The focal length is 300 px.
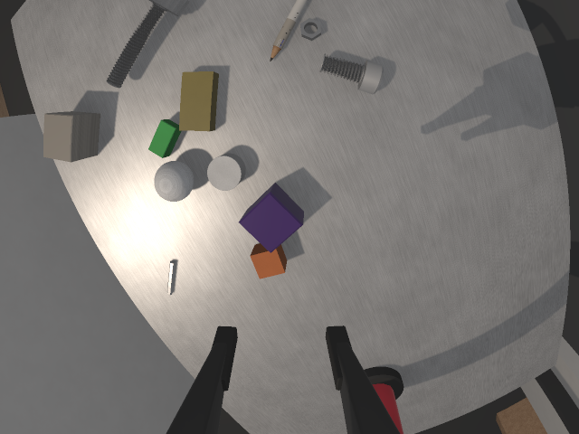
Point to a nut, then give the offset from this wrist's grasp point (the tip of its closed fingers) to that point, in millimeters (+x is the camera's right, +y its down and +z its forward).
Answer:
(310, 23), offset (24, -240, 123)

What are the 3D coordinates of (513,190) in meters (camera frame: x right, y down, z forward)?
(0.272, -0.032, 0.289)

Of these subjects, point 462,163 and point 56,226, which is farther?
point 56,226

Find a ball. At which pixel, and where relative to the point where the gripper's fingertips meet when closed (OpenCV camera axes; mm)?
[174,181], offset (-109, -86, 149)

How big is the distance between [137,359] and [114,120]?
65.7 cm

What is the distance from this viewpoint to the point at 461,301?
342 millimetres

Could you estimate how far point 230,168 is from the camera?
0.935 feet

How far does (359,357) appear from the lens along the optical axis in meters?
0.381

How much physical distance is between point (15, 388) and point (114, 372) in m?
0.277

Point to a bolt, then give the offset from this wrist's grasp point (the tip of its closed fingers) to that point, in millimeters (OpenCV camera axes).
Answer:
[355,72], offset (64, -183, 121)

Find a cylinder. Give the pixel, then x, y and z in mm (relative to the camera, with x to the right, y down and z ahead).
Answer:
(226, 172), at (-62, -44, 286)

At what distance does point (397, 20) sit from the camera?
244mm

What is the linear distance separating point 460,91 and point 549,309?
387 mm

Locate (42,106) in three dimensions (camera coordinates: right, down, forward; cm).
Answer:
(-34.1, -15.3, 29.2)

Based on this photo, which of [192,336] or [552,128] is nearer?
[552,128]

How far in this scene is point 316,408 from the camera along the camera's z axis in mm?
426

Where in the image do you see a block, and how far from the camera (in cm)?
(198, 100), 26.8 cm

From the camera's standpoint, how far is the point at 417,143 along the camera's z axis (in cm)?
28.4

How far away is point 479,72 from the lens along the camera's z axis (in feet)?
0.826

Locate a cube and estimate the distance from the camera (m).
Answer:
[272,218], 0.275 m

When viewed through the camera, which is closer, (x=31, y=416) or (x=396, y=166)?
(x=396, y=166)

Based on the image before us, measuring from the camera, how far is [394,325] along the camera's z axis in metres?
0.359

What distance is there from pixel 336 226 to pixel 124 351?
67.5cm
